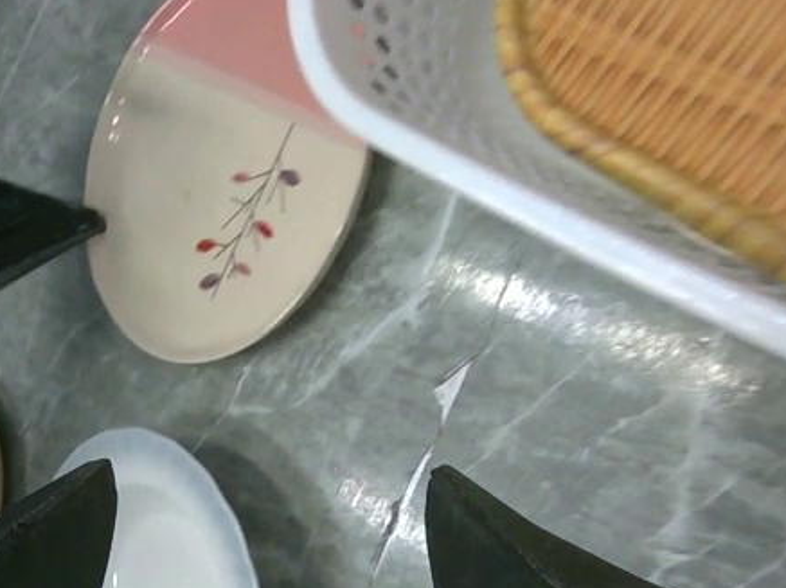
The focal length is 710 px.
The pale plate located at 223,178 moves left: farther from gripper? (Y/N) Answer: Y.
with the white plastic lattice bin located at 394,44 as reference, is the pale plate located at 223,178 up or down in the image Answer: down
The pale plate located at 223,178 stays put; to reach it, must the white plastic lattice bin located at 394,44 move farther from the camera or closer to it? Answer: farther
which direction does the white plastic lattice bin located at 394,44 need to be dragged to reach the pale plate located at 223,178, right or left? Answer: left
